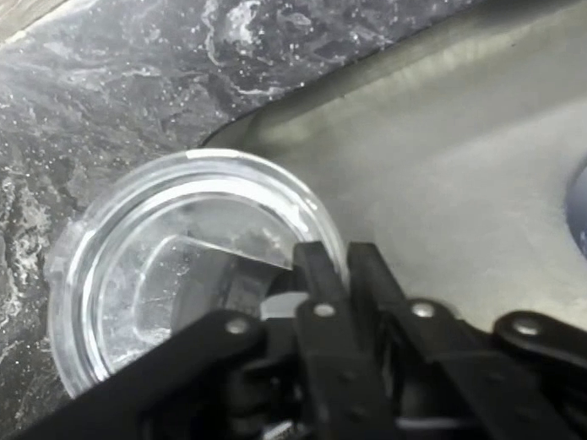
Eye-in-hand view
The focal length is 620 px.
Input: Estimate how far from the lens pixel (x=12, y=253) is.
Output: 33.1 centimetres.
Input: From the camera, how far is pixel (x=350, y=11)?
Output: Roughly 25.3 centimetres.
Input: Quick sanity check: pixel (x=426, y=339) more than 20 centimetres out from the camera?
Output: no
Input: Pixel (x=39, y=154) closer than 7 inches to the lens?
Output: no
